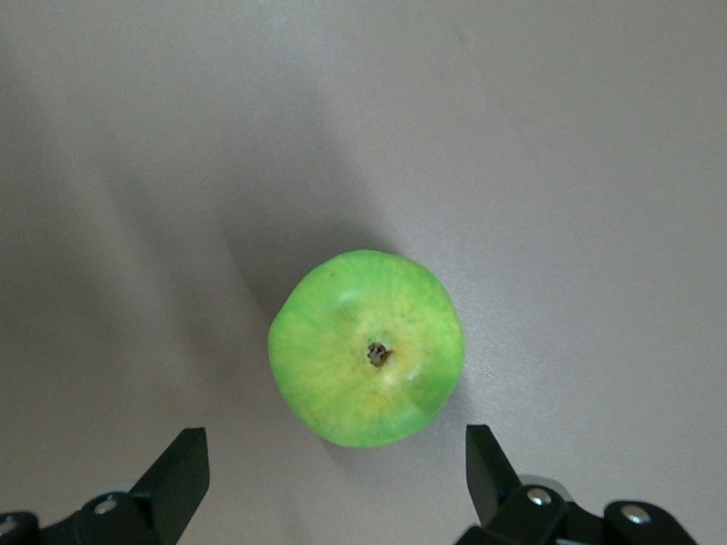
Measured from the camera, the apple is 6.0 inches away.
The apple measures 2.8 inches across.
